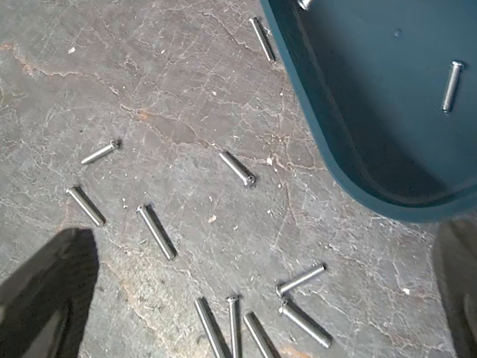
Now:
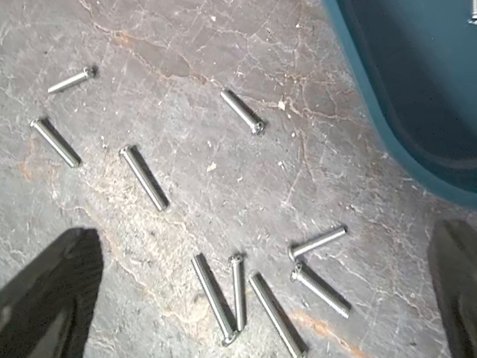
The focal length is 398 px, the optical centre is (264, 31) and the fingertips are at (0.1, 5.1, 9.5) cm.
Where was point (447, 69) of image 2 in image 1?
[402, 120]
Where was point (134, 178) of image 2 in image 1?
[149, 232]
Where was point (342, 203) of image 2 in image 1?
[321, 243]
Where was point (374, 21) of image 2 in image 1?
[340, 84]
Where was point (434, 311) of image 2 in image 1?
[404, 338]
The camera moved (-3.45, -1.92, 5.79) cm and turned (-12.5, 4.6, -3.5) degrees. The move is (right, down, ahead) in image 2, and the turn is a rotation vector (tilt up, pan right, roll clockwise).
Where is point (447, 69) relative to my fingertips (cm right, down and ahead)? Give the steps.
Match in image 1: (402, 120)
Lens distortion: small
Without the rotation = (402, 120) rotated by (12.5, -4.6, 3.5) degrees = (361, 38)
Parallax in x = 361 - 447 = -86 px
Pixels from centre = 361 - 264 = 97 px
Depth = (focal length · move right - pixels from centre · move ahead) / parallax = (398 · (-3.45) - 97 · 5.79) / (-86) = (-1373.1 - 561.63) / (-86) = -1934.73 / (-86) = 22.5 cm
Right of the camera = (x - centre x) · depth / focal length = (447 - 264) · 22.5 / 398 = 10.3 cm
Down from the camera = (y - centre y) · depth / focal length = (69 - 31) · 22.5 / 398 = 2.1 cm
From the fingertips = (right, down, depth) - fingertips = (10.3, 2.1, 22.5) - (0.1, 5.1, 9.5) = (10.2, -3.0, 13.0) cm
If I closed now, would that point be between the fingertips? no
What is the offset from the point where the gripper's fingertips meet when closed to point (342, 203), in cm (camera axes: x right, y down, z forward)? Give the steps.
Match in image 1: (321, 243)
Lens distortion: small
Without the rotation = (321, 243) rotated by (12.5, -4.6, 3.5) degrees = (276, 143)
Parallax in x = 276 - 342 = -66 px
Pixels from centre = 276 - 264 = 12 px
Depth = (focal length · move right - pixels from centre · move ahead) / parallax = (398 · (-3.45) - 12 · 5.79) / (-66) = (-1373.1 - 69.48) / (-66) = -1442.58 / (-66) = 21.9 cm
Right of the camera ≈ 4.2 cm
Down from the camera ≈ 8.8 cm
From the fingertips = (right, down, depth) - fingertips = (4.2, 8.8, 21.9) - (0.1, 5.1, 9.5) = (4.1, 3.7, 12.4) cm
If I closed now, would that point be between the fingertips? no
